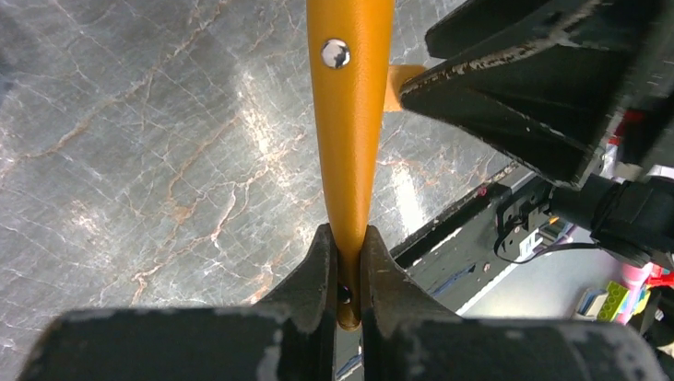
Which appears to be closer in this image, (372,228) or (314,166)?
(372,228)

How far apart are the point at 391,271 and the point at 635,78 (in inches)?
3.18

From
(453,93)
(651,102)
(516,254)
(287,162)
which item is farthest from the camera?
(516,254)

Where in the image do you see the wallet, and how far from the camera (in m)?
(350, 100), 0.095 m

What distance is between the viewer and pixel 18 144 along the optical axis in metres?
0.192

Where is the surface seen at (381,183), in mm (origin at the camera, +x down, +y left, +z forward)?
(-6, -36, 322)

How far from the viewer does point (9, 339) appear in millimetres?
223

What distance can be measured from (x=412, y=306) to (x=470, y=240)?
0.368m

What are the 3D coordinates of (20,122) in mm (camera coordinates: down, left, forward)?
(-31, 145, 189)

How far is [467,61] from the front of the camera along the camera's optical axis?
0.449 feet

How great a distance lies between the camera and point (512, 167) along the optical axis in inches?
16.30

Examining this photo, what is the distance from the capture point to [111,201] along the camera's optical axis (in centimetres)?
22.2

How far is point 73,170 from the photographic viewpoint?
0.679ft

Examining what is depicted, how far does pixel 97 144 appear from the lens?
20.8 centimetres

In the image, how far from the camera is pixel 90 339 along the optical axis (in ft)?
0.107

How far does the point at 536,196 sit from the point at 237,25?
373 millimetres

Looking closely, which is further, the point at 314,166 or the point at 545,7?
the point at 314,166
